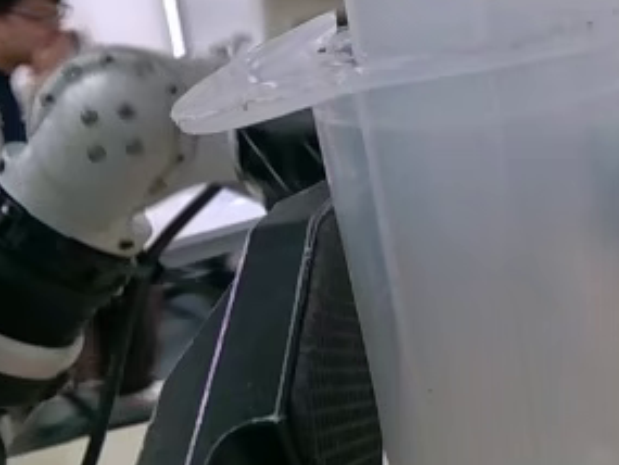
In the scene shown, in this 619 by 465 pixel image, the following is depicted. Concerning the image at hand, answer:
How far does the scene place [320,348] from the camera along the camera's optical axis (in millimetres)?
73

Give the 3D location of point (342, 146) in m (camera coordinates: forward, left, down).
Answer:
(0.080, -0.003, -0.008)

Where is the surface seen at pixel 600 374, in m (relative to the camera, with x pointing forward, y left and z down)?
(0.083, -0.028, 0.014)

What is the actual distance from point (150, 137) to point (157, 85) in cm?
1.8

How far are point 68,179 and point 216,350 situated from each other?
0.235 meters

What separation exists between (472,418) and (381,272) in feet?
0.058

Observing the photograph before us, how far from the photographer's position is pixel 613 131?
0.243 feet

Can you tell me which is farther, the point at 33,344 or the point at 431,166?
the point at 33,344

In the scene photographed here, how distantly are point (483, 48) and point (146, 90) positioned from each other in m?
0.234

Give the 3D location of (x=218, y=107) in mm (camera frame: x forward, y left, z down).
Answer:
(78, 8, -11)

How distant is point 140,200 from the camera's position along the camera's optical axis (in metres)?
0.304

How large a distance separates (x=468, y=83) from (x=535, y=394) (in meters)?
0.032

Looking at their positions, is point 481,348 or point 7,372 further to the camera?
point 7,372

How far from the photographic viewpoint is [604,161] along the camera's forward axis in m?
0.075

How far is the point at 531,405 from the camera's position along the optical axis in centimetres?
8.4

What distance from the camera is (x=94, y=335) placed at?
1.096ft

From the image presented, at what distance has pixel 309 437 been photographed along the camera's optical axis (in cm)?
6.5

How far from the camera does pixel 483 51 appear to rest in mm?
73

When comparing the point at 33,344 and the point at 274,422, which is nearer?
the point at 274,422

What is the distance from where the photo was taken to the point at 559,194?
7.6 cm
